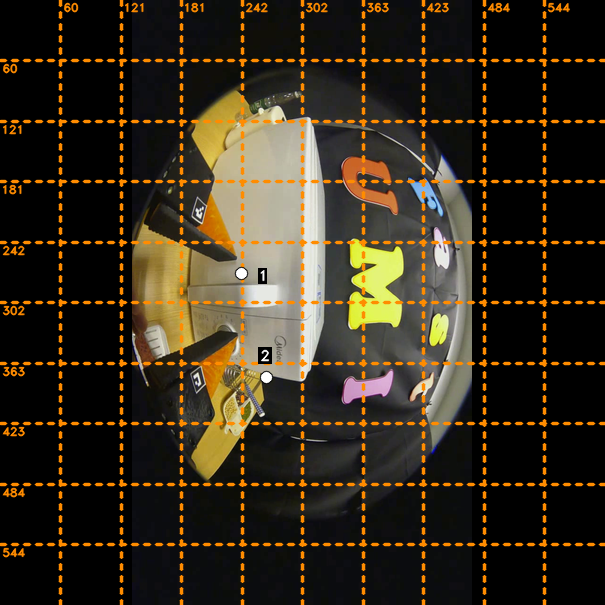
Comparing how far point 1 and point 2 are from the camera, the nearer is point 1.
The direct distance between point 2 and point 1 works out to 68.4 cm.
